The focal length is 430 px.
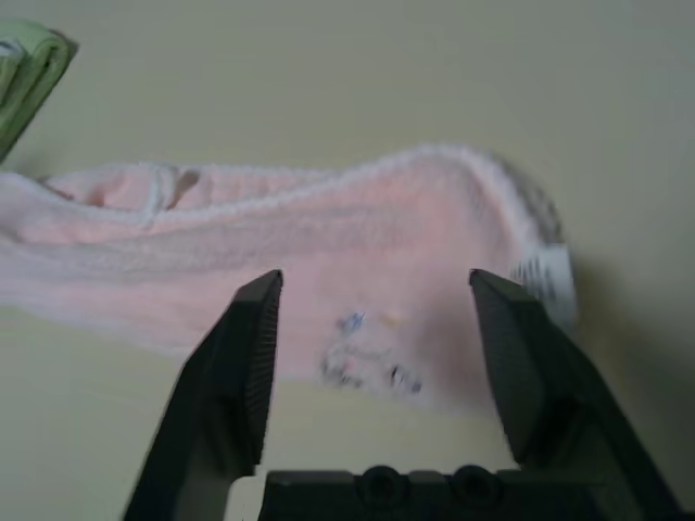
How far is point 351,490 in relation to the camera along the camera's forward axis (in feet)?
0.200

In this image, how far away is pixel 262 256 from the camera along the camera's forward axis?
0.241 metres

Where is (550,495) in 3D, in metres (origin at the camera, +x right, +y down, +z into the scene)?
(0.030, 0.034, 0.061)

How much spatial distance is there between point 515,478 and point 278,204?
0.199 meters

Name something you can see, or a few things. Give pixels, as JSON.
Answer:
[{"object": "small tag", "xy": [546, 277]}]

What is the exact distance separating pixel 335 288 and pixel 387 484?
0.163 m

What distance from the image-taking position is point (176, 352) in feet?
0.846

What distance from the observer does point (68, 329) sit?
0.965 feet

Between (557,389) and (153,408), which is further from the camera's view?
(153,408)

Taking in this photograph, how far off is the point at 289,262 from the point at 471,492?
0.599 feet

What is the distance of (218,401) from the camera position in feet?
0.245

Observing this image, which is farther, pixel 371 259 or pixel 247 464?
pixel 371 259

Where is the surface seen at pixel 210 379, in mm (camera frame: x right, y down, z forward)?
(-24, 22, 78)

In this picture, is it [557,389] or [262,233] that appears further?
[262,233]

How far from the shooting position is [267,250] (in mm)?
240

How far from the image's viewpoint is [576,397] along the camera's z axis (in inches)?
2.88

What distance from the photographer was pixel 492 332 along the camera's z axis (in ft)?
0.346

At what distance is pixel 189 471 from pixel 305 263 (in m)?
0.171
